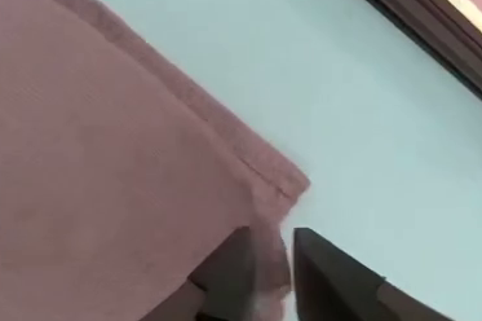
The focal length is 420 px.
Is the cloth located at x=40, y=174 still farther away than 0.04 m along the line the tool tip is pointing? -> yep
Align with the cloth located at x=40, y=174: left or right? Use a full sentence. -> To bring the tool in line with the cloth located at x=40, y=174, nudge it left.
